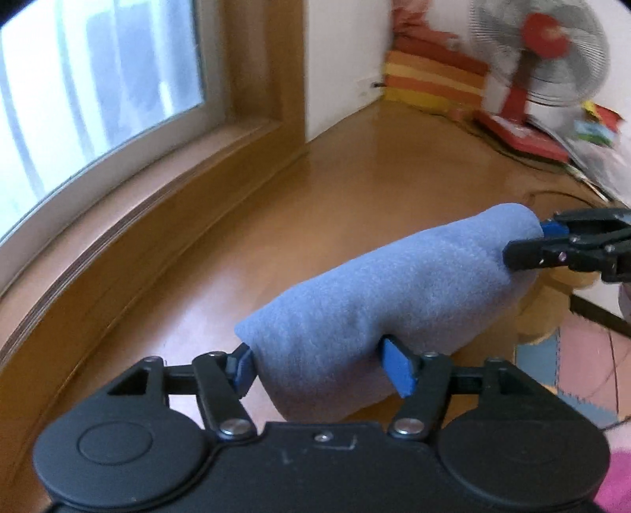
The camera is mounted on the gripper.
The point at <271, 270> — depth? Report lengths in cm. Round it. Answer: I'd say 36 cm.
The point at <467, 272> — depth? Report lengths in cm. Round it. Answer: I'd say 17 cm.
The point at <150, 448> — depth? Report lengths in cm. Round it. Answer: I'd say 5 cm.
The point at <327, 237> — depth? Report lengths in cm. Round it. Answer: I'd say 40 cm.
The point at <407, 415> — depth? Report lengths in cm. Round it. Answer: I'd say 6 cm.
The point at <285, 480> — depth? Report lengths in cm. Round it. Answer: I'd say 4 cm.
